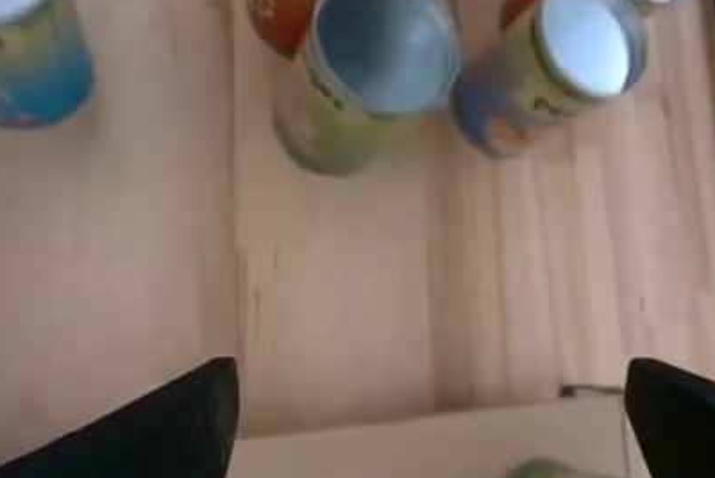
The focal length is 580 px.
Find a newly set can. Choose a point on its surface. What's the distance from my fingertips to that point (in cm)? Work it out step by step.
Where the fingertips would meet: pixel (444, 379), depth ≈ 10.9 cm
Newly set can: pixel (369, 77), depth ≈ 24.9 cm
Forward = object depth - fingertip depth = 24.9 - 10.9 = 14.0 cm
Right of the fingertips ≈ -1.9 cm
Down from the fingertips ≈ -10.6 cm
Distance = sqrt(forward^2 + right^2 + down^2) = sqrt(14.0^2 + (-1.9)^2 + (-10.6)^2) = 17.7 cm
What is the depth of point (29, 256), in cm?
27.8
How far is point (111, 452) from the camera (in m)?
0.068
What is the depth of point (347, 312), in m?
0.332
